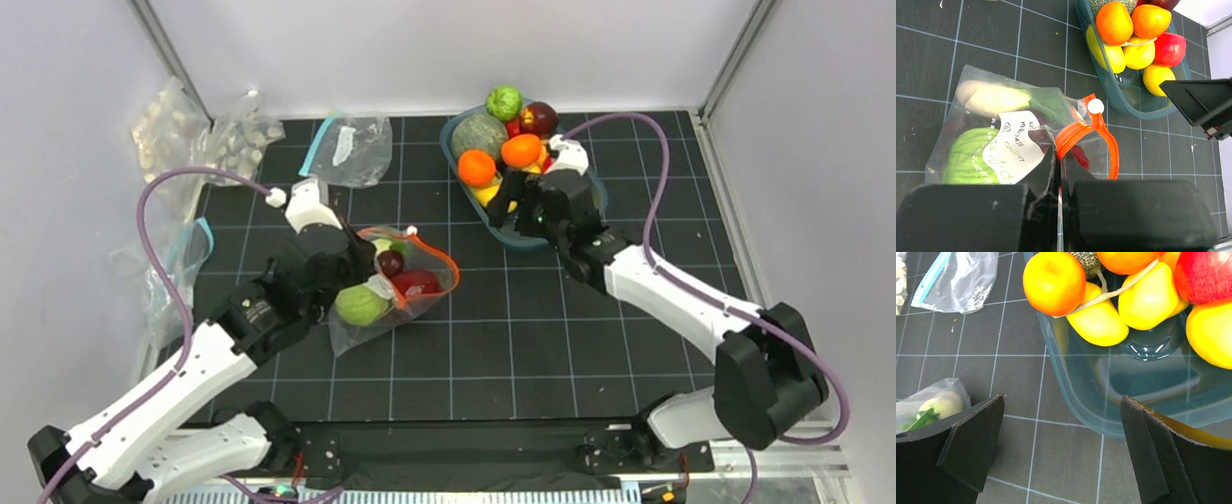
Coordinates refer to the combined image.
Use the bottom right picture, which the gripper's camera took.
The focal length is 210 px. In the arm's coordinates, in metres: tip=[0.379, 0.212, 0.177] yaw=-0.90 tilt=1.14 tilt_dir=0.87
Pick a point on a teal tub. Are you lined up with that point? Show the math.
Teal tub: pixel (1106, 404)
Spot straight below the gripper: (1092, 410)
Gap right in the image ~ 0.000 m
Gap up in the image ~ 0.013 m
Image right, in the arm's axes = (cos(yaw), sin(yaw)) = (cos(-0.90), sin(-0.90)) = (0.622, -0.783)
Image up, in the arm's axes = (-sin(yaw), cos(yaw)) = (0.783, 0.622)
Move = gap right * image right + gap up * image up = 0.000 * (0.622, -0.783) + 0.013 * (0.783, 0.622) = (0.010, 0.008) m
New position = tip + move = (0.379, 0.212) + (0.010, 0.008) = (0.389, 0.220) m
Length of the move = sqrt(0.010**2 + 0.008**2) = 0.013 m
Lined up (within 0.02 m)? 0.013 < 0.02, so yes
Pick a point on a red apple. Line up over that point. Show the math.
Red apple: pixel (1206, 275)
Spot straight below the gripper: (1092, 410)
Gap right in the image ~ 0.117 m
Gap up in the image ~ 0.117 m
Image right, in the arm's axes = (cos(yaw), sin(yaw)) = (cos(-0.90), sin(-0.90)) = (0.622, -0.783)
Image up, in the arm's axes = (-sin(yaw), cos(yaw)) = (0.783, 0.622)
Move = gap right * image right + gap up * image up = 0.117 * (0.622, -0.783) + 0.117 * (0.783, 0.622) = (0.164, -0.019) m
New position = tip + move = (0.379, 0.212) + (0.164, -0.019) = (0.543, 0.193) m
Length of the move = sqrt(0.164**2 + (-0.019)**2) = 0.165 m
Lined up before the move (within 0.02 m)? 0.165 >= 0.02, so no
